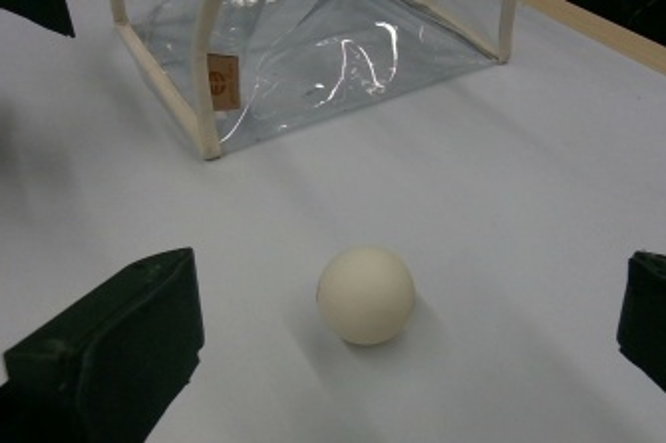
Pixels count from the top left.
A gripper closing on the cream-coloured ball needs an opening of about 4 cm.
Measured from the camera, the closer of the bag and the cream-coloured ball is the cream-coloured ball.
